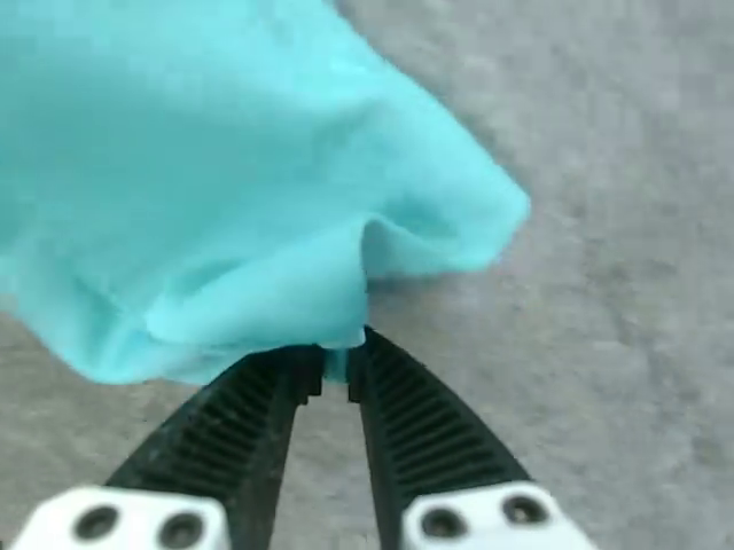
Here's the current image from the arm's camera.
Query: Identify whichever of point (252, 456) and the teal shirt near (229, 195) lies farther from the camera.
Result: The teal shirt near (229, 195).
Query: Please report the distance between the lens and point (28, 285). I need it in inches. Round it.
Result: Approximately 5 in.
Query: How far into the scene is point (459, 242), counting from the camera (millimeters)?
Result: That's 117 mm.
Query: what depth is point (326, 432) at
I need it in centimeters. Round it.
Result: 15 cm or so.
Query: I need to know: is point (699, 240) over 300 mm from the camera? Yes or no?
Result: No.
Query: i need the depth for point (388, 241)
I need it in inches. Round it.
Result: Depth: 5 in.
